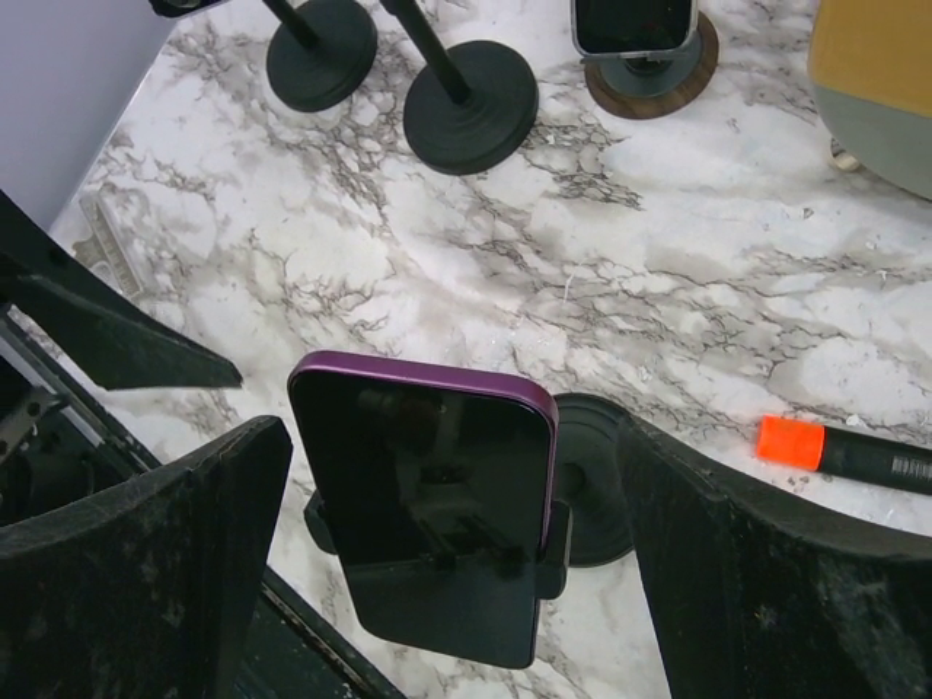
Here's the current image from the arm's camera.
Seen from the wrist camera, the orange highlighter near (794, 443) is offset from the fingertips by 19 cm to the right.
